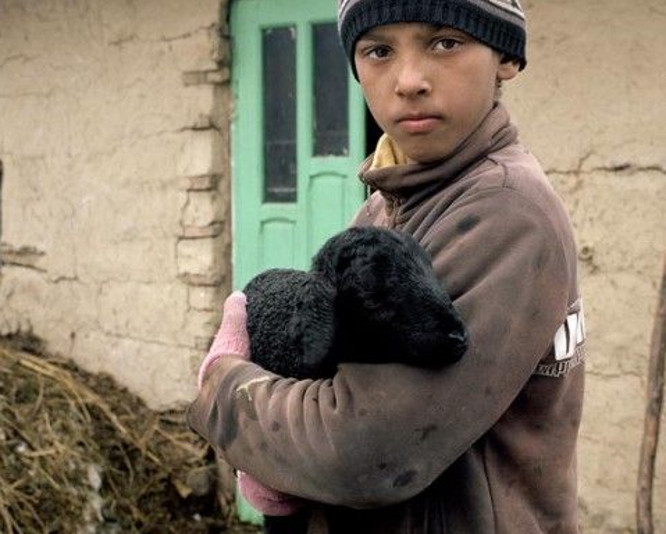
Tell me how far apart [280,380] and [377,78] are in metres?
0.40

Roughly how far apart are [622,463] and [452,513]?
3033mm

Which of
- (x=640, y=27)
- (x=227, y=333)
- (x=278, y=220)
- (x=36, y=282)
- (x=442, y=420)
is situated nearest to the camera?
(x=442, y=420)

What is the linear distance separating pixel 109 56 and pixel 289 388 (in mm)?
4572

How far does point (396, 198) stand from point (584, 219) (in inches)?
112

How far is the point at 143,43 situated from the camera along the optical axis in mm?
5451

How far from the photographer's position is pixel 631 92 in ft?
13.4

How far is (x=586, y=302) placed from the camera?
13.9ft

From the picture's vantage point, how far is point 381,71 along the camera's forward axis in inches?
56.4

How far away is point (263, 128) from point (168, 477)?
1724mm

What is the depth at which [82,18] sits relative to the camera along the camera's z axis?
5740mm

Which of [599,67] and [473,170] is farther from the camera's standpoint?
[599,67]

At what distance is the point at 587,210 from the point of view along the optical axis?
4.21 meters

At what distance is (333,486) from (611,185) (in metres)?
3.11

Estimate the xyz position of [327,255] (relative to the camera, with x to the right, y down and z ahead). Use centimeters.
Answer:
(-1, -1, 130)

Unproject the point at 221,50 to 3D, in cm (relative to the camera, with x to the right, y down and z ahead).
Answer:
(-51, -98, 513)

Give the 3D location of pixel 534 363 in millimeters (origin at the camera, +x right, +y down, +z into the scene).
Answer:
(232, 111, 1287)

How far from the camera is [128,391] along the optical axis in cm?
571

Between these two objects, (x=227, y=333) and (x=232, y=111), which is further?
(x=232, y=111)

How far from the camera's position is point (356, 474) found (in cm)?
125

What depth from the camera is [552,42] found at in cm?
424

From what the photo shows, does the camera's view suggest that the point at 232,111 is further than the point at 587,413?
Yes

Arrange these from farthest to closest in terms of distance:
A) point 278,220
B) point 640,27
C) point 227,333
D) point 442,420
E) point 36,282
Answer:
point 36,282, point 278,220, point 640,27, point 227,333, point 442,420
